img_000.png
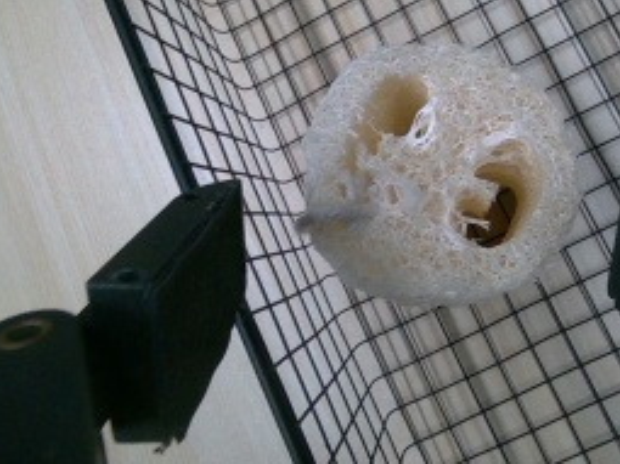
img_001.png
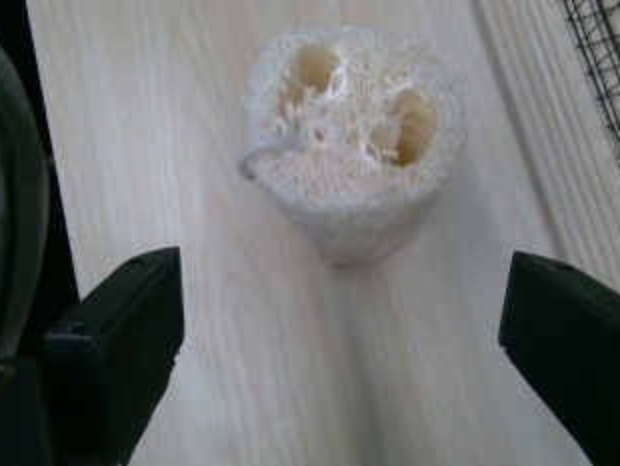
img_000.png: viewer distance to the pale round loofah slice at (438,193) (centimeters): 11.2
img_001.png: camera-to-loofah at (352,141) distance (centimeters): 11.0
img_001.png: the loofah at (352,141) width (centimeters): 5.9
